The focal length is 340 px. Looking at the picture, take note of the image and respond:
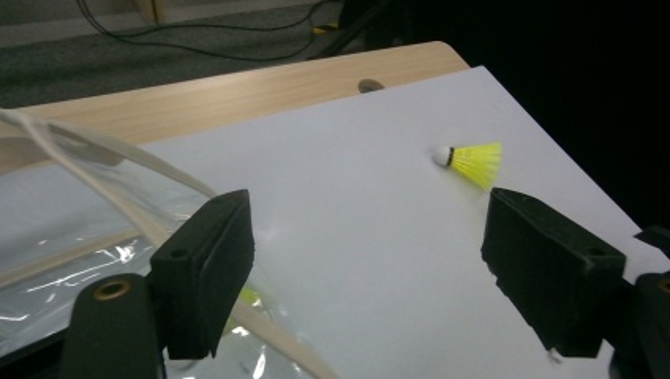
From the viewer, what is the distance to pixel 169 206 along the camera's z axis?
344mm

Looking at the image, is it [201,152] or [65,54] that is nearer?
[201,152]

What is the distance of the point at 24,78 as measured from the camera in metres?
1.14

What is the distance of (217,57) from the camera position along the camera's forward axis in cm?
142.9

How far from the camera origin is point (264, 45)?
5.085 feet

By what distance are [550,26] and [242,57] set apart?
1136mm

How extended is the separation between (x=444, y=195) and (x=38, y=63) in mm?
1445

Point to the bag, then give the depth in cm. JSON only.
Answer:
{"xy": [71, 237], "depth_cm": 30.5}

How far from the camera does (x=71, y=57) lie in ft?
4.02

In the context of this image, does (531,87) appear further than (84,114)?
Yes

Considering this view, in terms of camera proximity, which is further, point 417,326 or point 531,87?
point 531,87

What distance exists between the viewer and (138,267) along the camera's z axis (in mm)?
307

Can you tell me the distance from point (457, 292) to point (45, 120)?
0.39m

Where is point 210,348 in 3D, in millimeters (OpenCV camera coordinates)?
(-25, 32, 68)

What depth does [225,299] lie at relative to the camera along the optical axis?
0.07 metres

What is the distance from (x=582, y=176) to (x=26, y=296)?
2.352ft

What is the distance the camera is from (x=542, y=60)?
3.116 feet

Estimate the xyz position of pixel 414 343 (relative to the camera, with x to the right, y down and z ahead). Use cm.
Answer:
(7.9, 15.5, 34.3)
